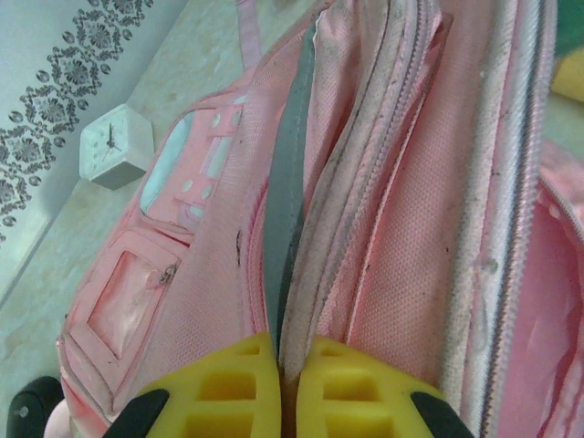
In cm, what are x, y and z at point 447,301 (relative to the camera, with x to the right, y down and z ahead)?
(3.7, 1.8, 8.1)

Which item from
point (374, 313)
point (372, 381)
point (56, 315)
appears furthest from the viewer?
point (56, 315)

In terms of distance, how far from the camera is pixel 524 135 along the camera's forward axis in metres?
0.09

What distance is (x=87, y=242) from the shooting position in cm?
44.8

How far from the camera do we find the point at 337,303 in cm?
9.4

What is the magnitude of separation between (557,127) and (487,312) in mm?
288

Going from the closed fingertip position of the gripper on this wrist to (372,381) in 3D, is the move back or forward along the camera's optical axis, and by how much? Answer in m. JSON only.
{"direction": "back", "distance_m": 0.025}

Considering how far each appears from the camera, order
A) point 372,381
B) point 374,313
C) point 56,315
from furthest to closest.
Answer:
point 56,315
point 374,313
point 372,381

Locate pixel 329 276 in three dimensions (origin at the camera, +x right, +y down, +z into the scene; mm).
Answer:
(10, 12, 81)

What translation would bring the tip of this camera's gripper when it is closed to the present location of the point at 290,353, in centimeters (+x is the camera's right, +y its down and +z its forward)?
(0.0, -0.6, -1.7)

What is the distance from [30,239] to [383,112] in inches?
21.31

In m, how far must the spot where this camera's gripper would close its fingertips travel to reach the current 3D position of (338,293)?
0.02

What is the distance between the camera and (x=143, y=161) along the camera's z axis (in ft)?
1.44

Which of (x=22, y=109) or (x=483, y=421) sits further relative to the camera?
(x=22, y=109)

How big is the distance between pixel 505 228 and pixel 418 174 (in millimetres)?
25

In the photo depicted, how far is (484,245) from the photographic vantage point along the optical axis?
81 millimetres

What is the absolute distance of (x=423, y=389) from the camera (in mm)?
65

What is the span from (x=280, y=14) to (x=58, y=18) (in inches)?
10.65

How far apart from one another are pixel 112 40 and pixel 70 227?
262 millimetres

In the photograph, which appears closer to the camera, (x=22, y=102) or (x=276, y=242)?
(x=276, y=242)

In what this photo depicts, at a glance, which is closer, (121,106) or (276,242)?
(276,242)

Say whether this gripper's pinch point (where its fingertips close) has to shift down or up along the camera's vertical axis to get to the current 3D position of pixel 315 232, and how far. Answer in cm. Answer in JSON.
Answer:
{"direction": "up", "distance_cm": 3.2}

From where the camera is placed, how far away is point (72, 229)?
46.6 cm

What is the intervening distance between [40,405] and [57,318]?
0.10m

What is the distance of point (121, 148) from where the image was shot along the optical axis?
0.43m

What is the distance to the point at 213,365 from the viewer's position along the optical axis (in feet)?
0.24

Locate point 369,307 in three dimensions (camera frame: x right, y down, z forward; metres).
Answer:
(0.021, 0.022, 0.091)
